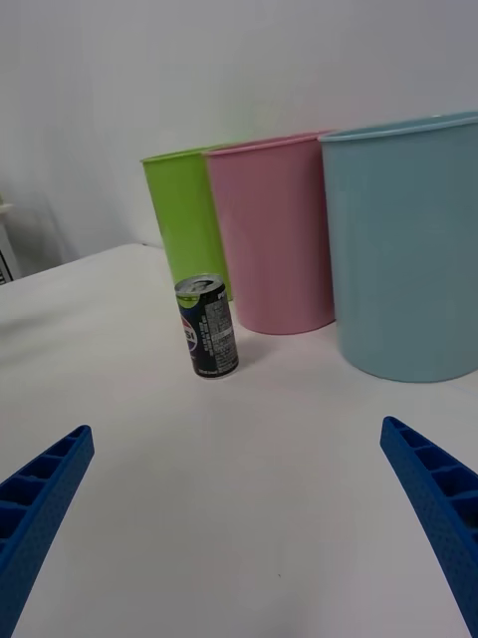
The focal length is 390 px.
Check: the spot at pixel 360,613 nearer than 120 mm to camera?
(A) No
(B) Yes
(A)
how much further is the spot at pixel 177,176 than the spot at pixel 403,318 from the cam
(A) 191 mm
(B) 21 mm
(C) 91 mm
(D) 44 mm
(A)
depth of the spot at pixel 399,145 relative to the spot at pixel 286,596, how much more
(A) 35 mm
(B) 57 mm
(B)
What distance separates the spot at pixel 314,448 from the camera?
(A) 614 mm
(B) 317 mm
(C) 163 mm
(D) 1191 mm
(B)
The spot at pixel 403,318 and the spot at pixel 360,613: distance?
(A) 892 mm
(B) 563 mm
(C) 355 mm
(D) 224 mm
(D)
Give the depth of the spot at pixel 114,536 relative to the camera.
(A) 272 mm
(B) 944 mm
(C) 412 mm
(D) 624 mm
(A)
